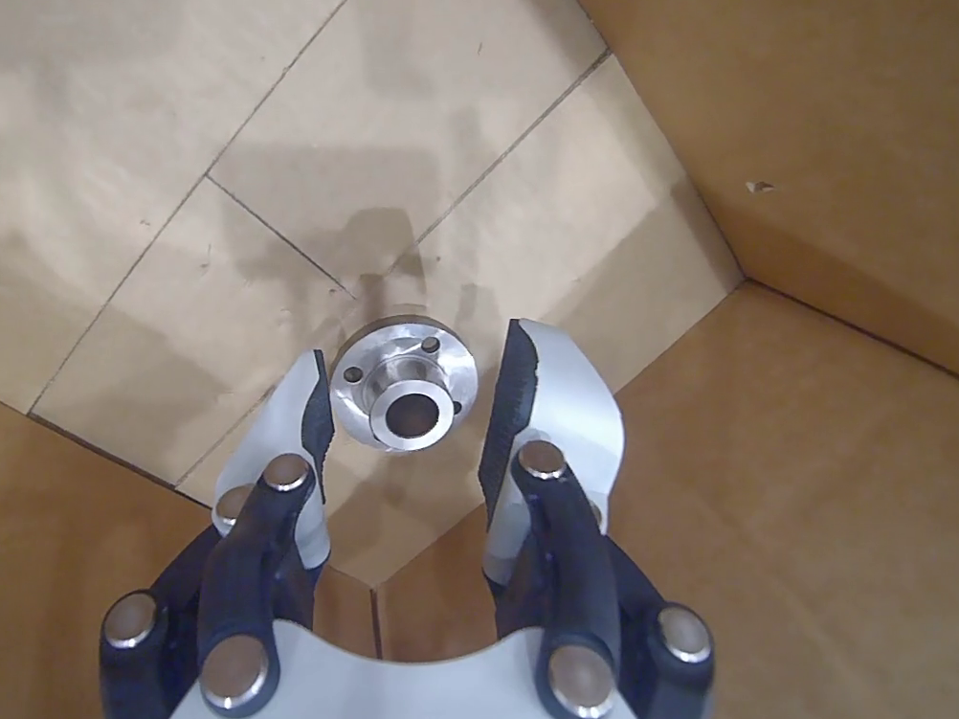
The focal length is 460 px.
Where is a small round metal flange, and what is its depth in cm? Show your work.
Pixel: (402, 383)
Opposite edges: (354, 336), (448, 431)
Apparent size = sqrt((448 - 354)^2 + (431 - 336)^2) = 134 px
True size ≈ 4.6 cm
Depth = focal length * true size / apparent size = 460 * 4.6 / 134 = 15.8 cm
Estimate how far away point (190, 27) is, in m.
0.11
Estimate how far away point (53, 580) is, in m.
0.13
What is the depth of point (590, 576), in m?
0.07
